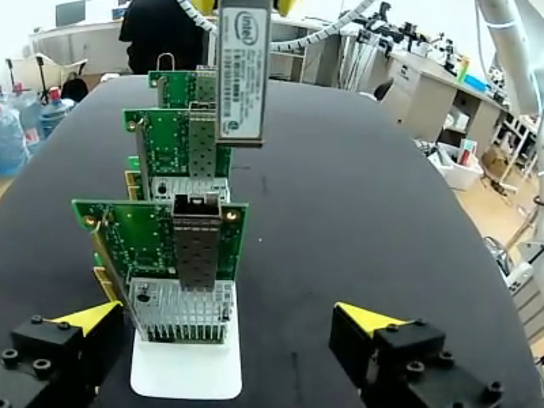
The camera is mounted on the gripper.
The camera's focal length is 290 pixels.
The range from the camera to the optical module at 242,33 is 2.4 in.
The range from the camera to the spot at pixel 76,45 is 87.6 in.
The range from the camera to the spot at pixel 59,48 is 82.4 in.
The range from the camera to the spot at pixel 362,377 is 3.0 in.
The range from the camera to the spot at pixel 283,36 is 96.1 in.
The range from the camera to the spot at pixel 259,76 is 2.7 in.
